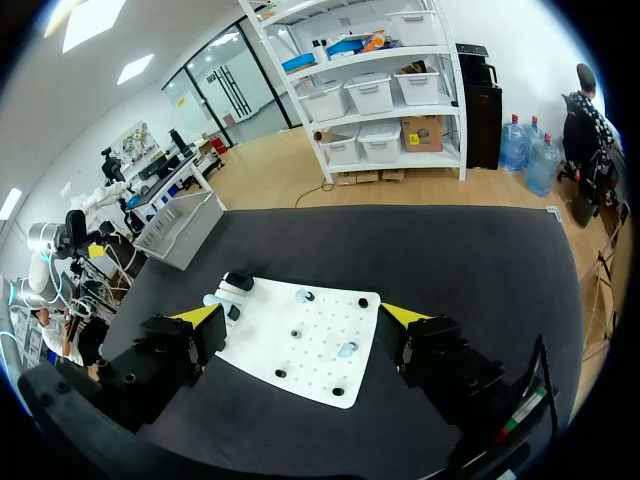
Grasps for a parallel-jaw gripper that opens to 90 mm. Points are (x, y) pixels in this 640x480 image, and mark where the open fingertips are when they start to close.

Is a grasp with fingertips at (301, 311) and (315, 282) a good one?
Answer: Yes

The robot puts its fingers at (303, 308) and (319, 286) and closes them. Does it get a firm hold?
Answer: Yes

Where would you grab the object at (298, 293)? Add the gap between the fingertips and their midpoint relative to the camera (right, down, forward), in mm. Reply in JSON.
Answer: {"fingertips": [[297, 309], [319, 281]], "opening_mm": 54, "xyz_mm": [1, 92, 303]}

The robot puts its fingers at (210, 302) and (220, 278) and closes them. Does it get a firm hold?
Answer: No

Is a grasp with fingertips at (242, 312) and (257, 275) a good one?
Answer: No

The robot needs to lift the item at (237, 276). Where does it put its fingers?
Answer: [[235, 302], [248, 267]]

